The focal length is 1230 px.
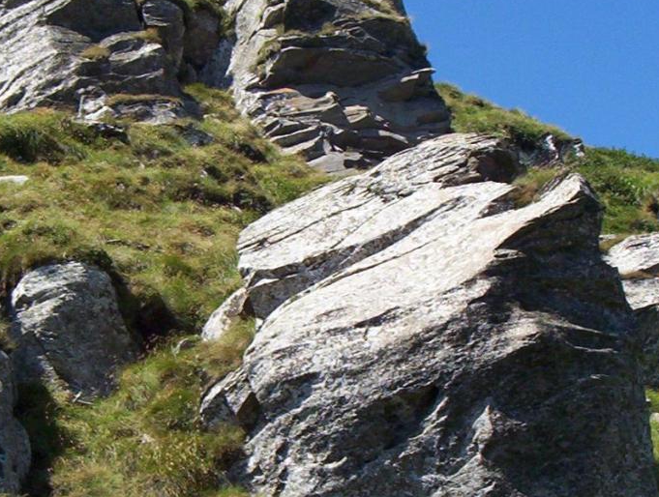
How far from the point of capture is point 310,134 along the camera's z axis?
3481cm

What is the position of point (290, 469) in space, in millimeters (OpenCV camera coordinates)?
(-518, 2960, 16415)

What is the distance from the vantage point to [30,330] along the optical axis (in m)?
19.4

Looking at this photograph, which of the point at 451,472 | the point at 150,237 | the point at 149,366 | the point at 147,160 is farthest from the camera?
the point at 147,160

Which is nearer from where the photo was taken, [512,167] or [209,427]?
[209,427]

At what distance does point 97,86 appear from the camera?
3319cm

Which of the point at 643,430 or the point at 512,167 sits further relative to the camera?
the point at 512,167

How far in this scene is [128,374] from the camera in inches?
770

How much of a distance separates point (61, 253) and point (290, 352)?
5.31 m

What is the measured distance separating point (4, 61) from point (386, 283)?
20553 mm

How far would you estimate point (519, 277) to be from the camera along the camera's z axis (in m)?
16.6

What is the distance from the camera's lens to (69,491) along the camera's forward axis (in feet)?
53.2

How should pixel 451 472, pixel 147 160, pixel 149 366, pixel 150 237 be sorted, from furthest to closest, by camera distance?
1. pixel 147 160
2. pixel 150 237
3. pixel 149 366
4. pixel 451 472

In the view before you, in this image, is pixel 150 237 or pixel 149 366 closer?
pixel 149 366

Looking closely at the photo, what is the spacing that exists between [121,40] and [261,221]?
14808 mm

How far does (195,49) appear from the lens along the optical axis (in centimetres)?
4039

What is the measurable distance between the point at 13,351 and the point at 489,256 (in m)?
7.34

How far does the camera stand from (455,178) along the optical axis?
805 inches

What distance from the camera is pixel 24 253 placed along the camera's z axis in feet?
67.0

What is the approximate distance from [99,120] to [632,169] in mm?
21087

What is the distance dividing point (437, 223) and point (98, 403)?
19.5 ft

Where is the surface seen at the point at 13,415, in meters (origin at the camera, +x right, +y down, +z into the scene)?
(-4.54, 2.39, 17.43)

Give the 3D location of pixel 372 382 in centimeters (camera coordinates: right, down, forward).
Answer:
(56, 176, 1620)
